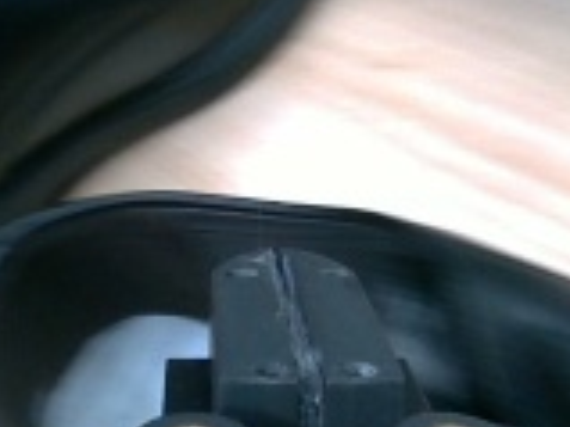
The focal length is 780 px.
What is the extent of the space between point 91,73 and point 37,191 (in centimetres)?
4.4

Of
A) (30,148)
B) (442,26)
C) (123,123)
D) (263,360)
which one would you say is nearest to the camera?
(263,360)

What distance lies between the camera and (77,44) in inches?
9.41

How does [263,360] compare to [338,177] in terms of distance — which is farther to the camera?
[338,177]

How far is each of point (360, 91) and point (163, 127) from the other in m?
0.074

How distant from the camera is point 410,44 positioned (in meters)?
0.294

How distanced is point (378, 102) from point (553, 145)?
0.197 ft

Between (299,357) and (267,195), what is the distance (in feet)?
0.603

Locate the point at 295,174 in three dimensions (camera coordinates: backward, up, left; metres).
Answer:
(-0.271, 0.013, -0.003)

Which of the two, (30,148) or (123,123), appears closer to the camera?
(30,148)

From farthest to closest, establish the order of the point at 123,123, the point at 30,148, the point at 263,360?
the point at 123,123 → the point at 30,148 → the point at 263,360

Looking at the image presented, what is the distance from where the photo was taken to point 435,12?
0.301 meters

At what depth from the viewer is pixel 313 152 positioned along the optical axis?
10.79 inches

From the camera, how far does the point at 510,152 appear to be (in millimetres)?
260

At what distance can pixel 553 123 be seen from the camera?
26.2 centimetres

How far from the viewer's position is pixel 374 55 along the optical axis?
0.294 m

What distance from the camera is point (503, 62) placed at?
28.1 cm

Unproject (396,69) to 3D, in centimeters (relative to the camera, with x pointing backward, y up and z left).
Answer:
(-28.8, 5.1, -3.9)

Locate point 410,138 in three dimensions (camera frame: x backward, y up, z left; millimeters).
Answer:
(-270, 25, -41)

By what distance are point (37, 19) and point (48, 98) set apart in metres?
0.026

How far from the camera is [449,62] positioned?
286 millimetres

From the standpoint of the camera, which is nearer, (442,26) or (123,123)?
(123,123)

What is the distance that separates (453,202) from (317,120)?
59 millimetres
